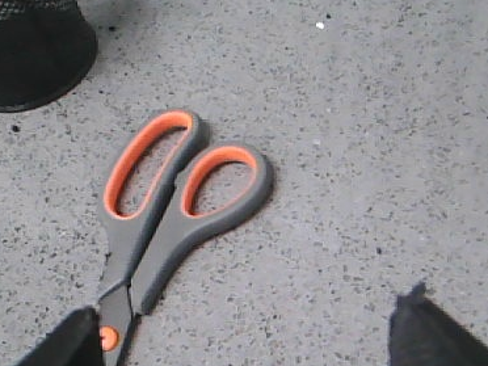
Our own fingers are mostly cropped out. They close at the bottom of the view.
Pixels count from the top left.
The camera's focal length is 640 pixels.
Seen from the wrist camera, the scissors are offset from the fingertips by 43mm left.
